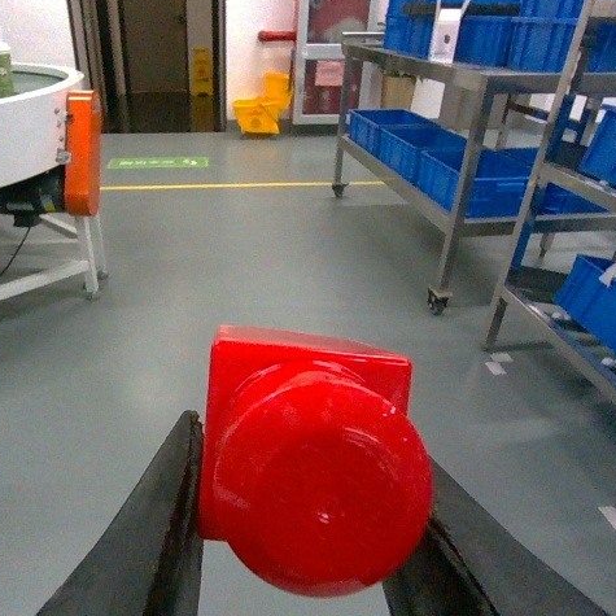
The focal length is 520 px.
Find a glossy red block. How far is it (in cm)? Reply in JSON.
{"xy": [317, 473], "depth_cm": 6.3}
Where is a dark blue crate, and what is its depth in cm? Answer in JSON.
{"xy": [498, 188], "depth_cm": 191.0}
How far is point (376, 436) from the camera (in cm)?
6.3
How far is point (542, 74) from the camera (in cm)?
167.4
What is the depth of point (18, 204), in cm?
186.9
